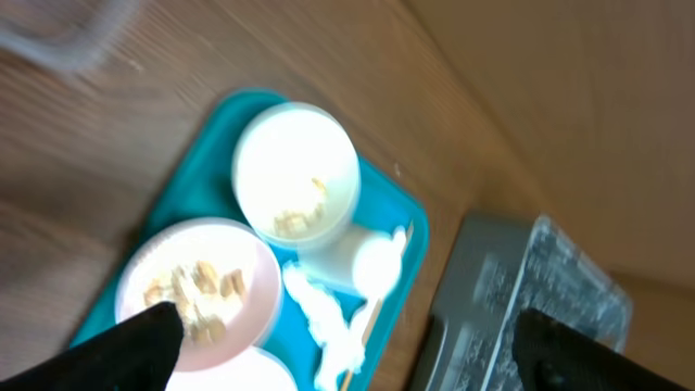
- Say which is nearer to the lens: the spot at pixel (493, 128) or the spot at pixel (623, 331).
Options: the spot at pixel (493, 128) | the spot at pixel (623, 331)
- the spot at pixel (493, 128)
- From where this photo was taken, how far away is the spot at pixel (320, 344)?
Options: 9.3 cm | 19.0 cm | 38.9 cm | 4.5 cm
- 38.9 cm
- please estimate depth for the spot at pixel (620, 40)
Options: 19.7 cm | 35.0 cm | 11.1 cm | 62.0 cm
- 35.0 cm
- What depth does the camera see the spot at pixel (283, 30) at?
Options: 61.3 cm | 33.5 cm
- 33.5 cm
- I need to know: is the spot at pixel (393, 276) over 60 cm from the camera?
Options: No | Yes
- No
- How far is the spot at pixel (218, 291) located from the spot at pixel (493, 128)?
Options: 28.8 cm | 46.3 cm
- 46.3 cm
- Estimate the distance from the camera to the spot at pixel (218, 291).
Options: 10.6 cm | 18.0 cm | 30.5 cm | 51.9 cm
- 30.5 cm
